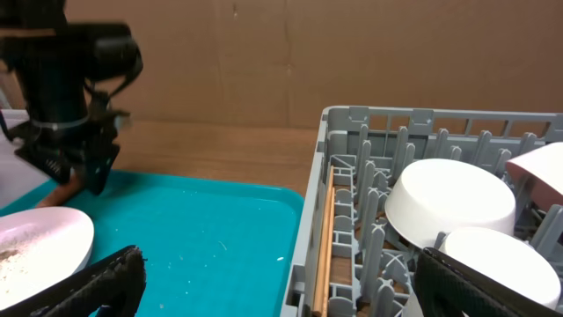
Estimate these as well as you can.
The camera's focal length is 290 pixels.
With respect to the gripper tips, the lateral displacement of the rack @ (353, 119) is 114 millimetres right.
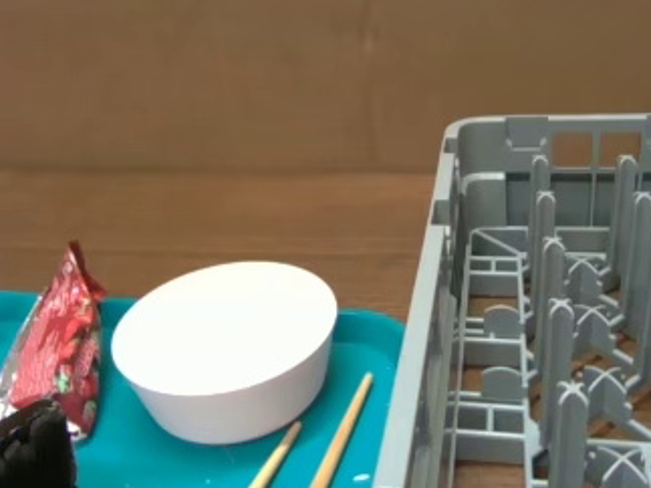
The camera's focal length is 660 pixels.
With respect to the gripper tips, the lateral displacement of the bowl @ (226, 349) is 89 millimetres left.
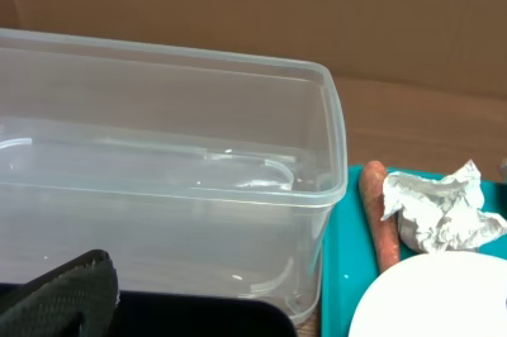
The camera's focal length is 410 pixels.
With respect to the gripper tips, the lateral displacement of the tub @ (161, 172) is 136 millimetres left.
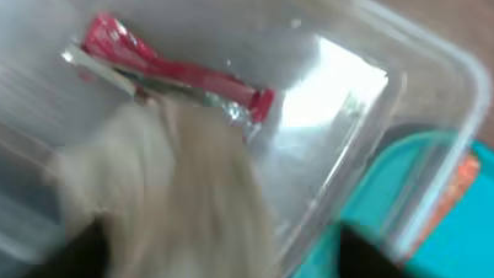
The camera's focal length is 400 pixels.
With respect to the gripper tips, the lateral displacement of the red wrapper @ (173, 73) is 34 millimetres left.
